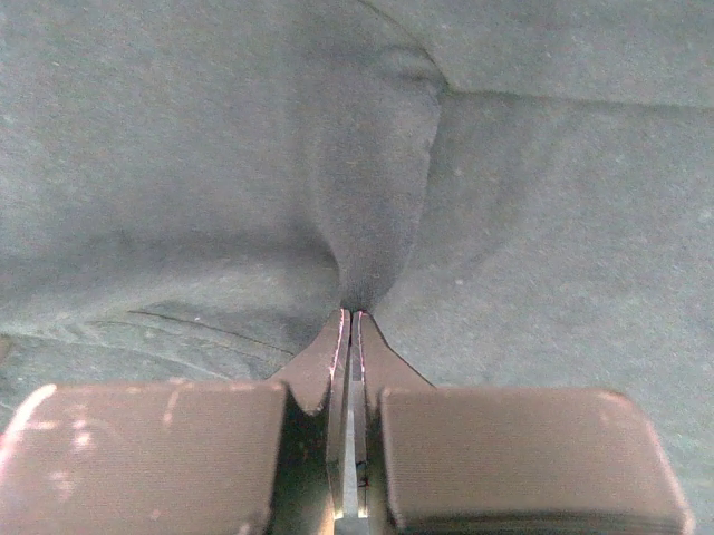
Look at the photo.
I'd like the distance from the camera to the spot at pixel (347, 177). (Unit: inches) Around 6.1 in.
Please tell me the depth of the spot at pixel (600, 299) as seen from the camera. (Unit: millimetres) 171 mm.
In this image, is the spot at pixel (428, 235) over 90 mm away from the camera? Yes
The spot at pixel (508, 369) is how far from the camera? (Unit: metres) The depth is 0.194 m.
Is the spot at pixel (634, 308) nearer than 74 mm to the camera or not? No
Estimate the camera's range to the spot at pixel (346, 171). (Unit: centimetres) Approximately 15.3 cm.
